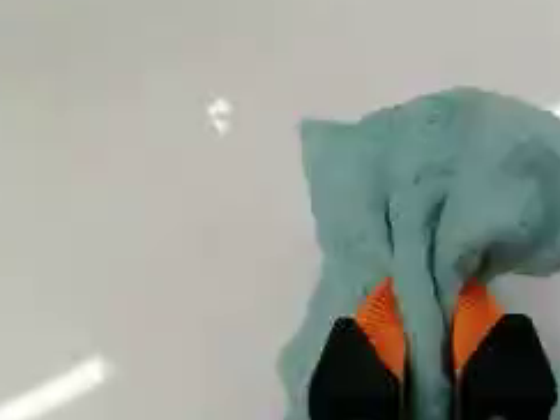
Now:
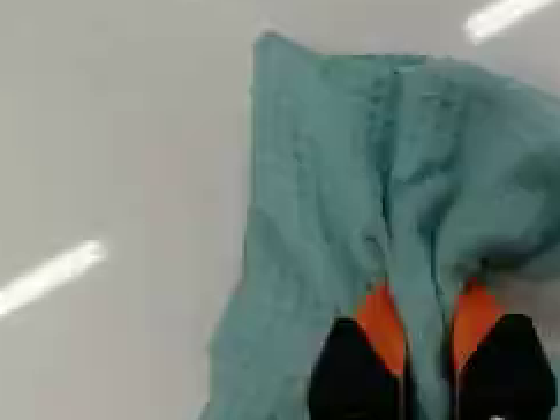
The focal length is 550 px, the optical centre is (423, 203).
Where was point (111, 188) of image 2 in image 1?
[202, 257]
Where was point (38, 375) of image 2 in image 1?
[134, 397]
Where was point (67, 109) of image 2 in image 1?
[173, 202]
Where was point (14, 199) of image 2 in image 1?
[128, 266]
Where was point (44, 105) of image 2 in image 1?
[156, 198]
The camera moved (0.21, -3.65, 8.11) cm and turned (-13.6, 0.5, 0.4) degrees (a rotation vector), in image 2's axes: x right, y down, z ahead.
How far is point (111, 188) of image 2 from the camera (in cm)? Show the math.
In image 1: (202, 257)
Lens distortion: small
Without the rotation = (202, 257) rotated by (13.6, -0.5, -0.4) degrees = (195, 127)
Parallax in x = 195 - 111 = 84 px
Pixels from centre = 195 - 423 = -228 px
Depth = (focal length · move right - pixels from centre · move ahead) / parallax = (550 · 0.21 - (-228) · 8.11) / 84 = (115.5 - (-1849.08)) / 84 = 1964.58 / 84 = 23.4 cm
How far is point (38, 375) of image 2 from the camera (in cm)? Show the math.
In image 1: (134, 397)
Lens distortion: small
Without the rotation = (134, 397) rotated by (13.6, -0.5, -0.4) degrees = (144, 262)
Parallax in y = 262 - 375 = -113 px
Pixels from centre = 262 - 203 = 59 px
Depth = (focal length · move down - pixels from centre · move ahead) / parallax = (550 · (-3.65) - 59 · 8.11) / (-113) = (-2007.5 - 478.49) / (-113) = -2485.99 / (-113) = 22.0 cm
